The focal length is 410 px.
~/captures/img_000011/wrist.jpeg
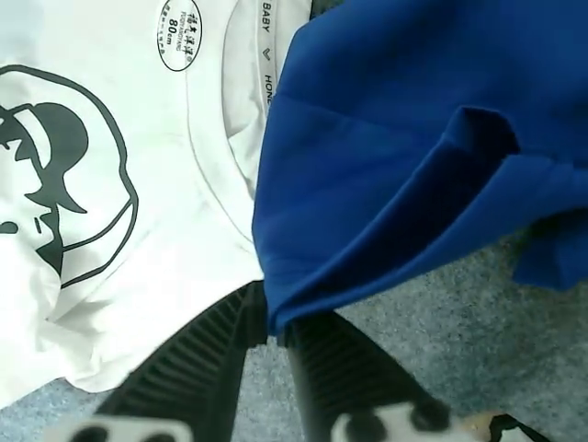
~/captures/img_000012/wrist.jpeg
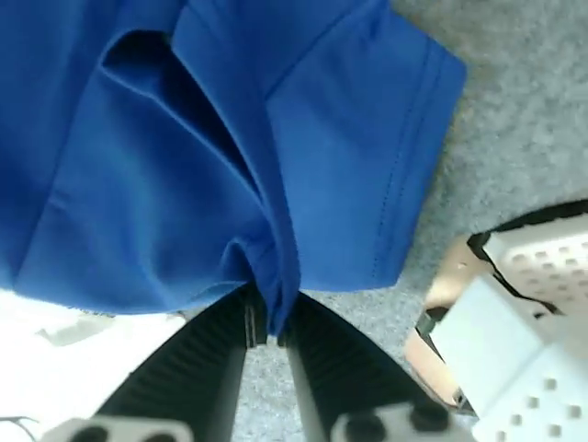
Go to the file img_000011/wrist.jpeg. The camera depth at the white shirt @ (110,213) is 224 millimeters.
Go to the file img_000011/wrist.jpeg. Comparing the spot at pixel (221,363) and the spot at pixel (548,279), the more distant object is the spot at pixel (548,279).
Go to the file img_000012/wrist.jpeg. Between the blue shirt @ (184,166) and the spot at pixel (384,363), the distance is 97 millimeters.
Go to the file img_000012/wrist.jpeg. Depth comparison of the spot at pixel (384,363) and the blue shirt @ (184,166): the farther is the blue shirt @ (184,166).
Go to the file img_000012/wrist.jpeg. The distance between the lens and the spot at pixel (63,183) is 152 millimeters.
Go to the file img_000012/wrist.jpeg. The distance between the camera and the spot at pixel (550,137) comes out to 184 millimeters.
